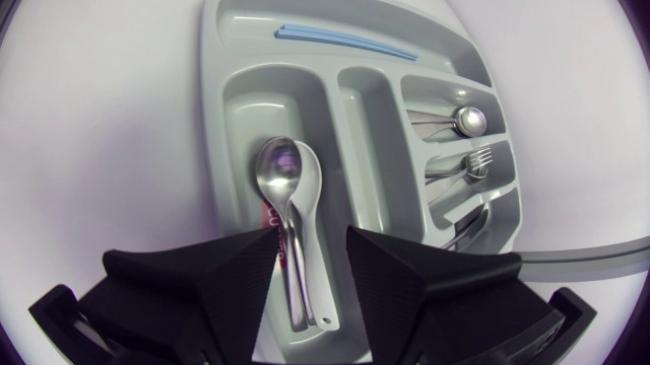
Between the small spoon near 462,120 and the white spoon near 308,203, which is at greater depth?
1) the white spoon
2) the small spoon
2
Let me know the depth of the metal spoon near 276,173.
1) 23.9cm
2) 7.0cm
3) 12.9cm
3
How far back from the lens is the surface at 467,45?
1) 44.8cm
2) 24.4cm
2
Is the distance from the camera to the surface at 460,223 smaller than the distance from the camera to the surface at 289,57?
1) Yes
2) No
2
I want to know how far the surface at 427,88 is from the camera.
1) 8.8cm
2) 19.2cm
2
